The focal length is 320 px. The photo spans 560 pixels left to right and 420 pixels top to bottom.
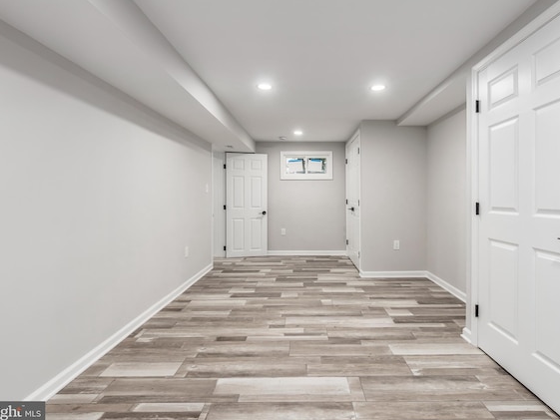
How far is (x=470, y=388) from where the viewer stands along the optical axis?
1789 mm

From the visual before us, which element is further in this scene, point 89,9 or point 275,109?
point 275,109

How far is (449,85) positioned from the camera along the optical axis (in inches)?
109

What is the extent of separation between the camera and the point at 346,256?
604 cm

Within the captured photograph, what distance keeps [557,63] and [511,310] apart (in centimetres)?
143

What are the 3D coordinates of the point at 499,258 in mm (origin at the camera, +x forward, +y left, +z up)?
(2024, -1461, -325)

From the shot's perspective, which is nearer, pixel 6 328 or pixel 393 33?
pixel 6 328

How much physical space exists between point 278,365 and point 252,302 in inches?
53.8

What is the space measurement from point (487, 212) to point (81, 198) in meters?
2.77

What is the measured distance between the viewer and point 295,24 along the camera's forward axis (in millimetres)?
2046

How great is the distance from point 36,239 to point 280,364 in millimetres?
1633

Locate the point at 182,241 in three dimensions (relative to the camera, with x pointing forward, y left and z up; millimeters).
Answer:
(3955, 1202, -395)

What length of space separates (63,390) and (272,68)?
270 centimetres

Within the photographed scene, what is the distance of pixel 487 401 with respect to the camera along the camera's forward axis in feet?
5.48

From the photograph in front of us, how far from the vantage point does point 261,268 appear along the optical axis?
16.9 ft

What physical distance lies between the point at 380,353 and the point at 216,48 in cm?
256

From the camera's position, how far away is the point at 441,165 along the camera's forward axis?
390 cm

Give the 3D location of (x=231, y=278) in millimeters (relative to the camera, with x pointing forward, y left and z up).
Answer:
(4541, 693, -985)

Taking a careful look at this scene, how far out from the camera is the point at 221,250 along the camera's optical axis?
20.5ft

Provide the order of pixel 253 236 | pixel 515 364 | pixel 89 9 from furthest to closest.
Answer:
pixel 253 236, pixel 515 364, pixel 89 9

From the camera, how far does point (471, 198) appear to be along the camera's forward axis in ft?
7.68

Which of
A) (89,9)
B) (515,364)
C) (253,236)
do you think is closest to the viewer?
(89,9)

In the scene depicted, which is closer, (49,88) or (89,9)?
(89,9)
